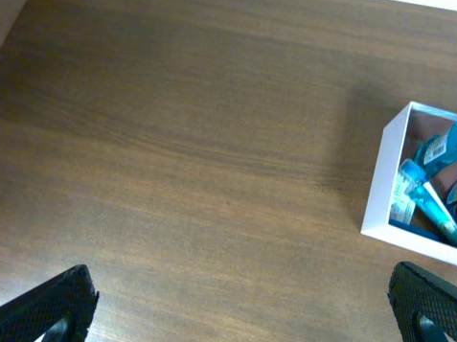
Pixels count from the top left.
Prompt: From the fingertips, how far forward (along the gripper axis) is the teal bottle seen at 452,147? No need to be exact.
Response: 31 centimetres.

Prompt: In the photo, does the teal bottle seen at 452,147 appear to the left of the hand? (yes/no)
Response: No.

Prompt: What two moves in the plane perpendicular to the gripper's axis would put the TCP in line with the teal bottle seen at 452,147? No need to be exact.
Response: 27 centimetres to the right, 8 centimetres down.

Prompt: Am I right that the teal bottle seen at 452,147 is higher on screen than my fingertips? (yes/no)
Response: Yes.

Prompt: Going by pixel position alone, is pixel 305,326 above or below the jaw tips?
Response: Below.

